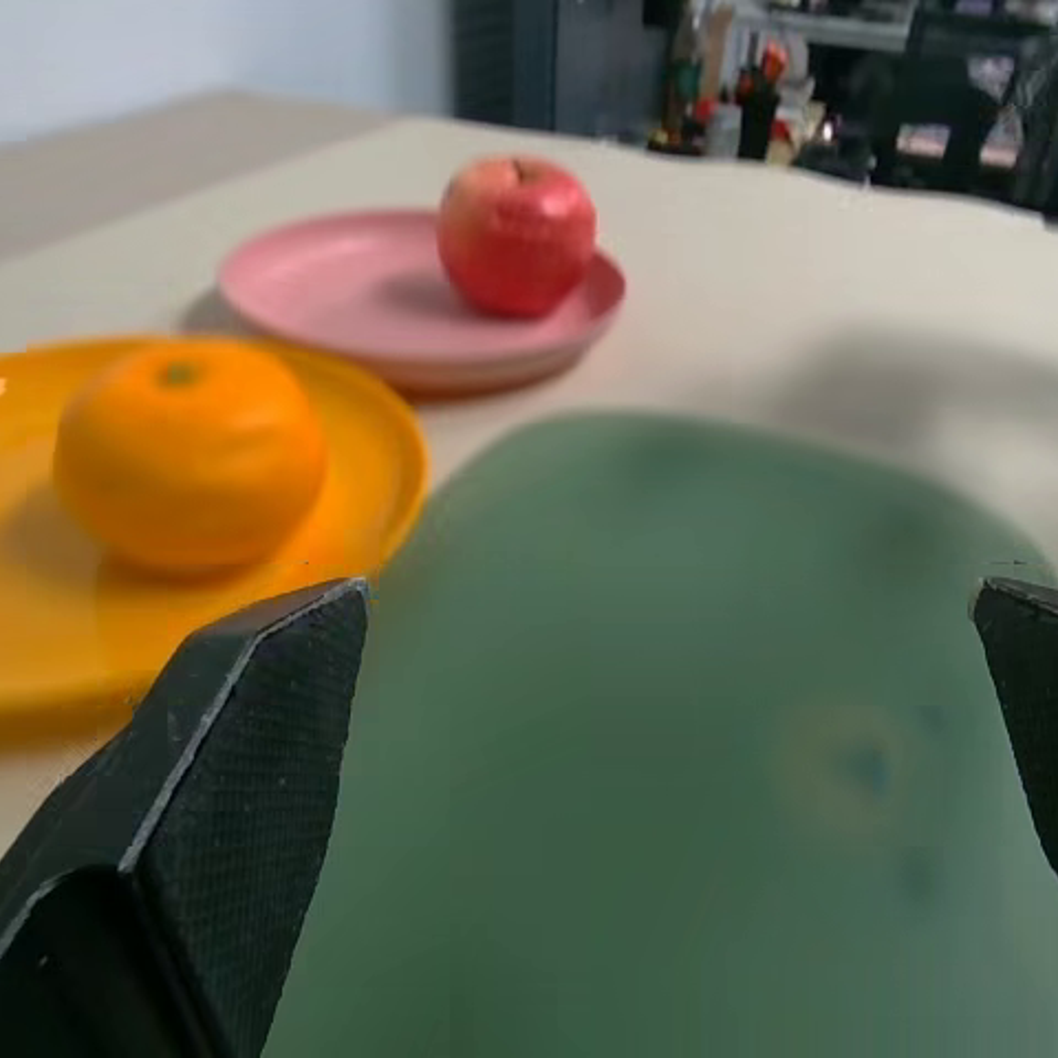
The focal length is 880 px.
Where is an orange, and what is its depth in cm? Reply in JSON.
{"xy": [190, 446], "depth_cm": 22.4}
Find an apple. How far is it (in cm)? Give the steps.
Position in the image: (514, 214)
Opposite edges: (437, 236), (596, 236)
Apparent size = 596 - 437 = 159 px
Real size: about 7.4 cm
Distance from the camera = focal length * real size / apparent size = 880 * 7.4 / 159 = 41.0 cm
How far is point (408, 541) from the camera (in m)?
0.281
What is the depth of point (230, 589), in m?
0.250
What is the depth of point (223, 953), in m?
0.065
